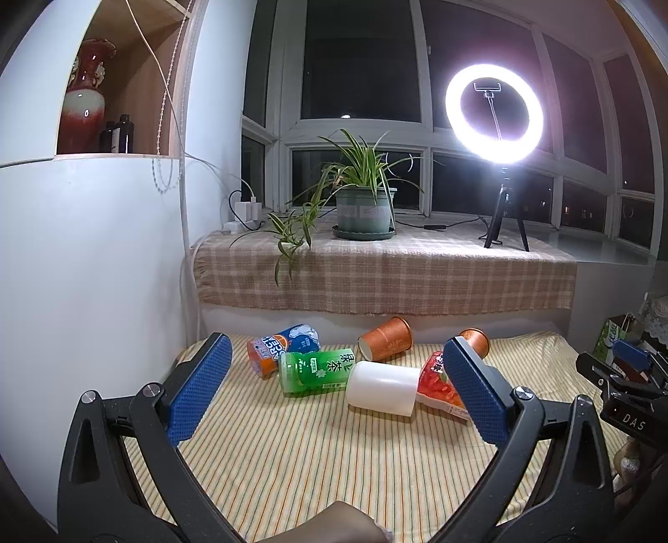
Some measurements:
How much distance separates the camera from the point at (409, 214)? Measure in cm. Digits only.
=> 119.5
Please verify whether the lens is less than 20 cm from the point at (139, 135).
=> nope
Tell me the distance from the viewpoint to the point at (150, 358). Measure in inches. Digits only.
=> 14.6
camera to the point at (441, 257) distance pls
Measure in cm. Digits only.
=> 46.2
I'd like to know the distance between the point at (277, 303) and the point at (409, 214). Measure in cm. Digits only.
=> 89.5
